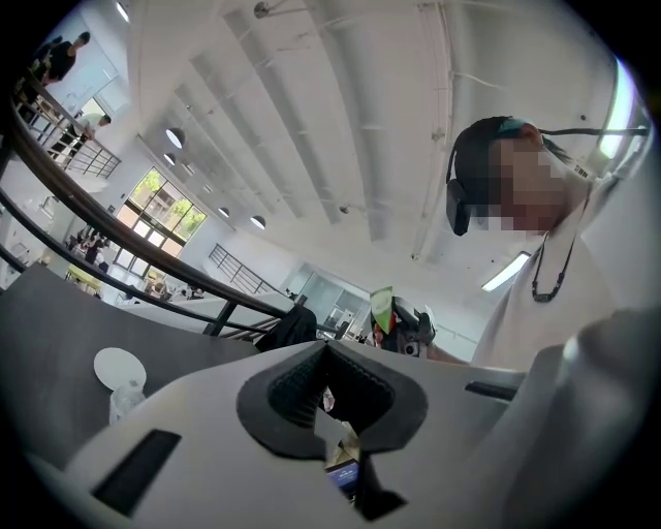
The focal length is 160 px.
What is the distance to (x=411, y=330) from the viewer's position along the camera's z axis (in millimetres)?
300

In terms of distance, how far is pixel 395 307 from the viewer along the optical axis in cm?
29.1

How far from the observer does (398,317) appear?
0.30 metres

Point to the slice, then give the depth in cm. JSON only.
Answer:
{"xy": [381, 307], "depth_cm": 30.1}

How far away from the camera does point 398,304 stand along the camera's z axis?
289 millimetres
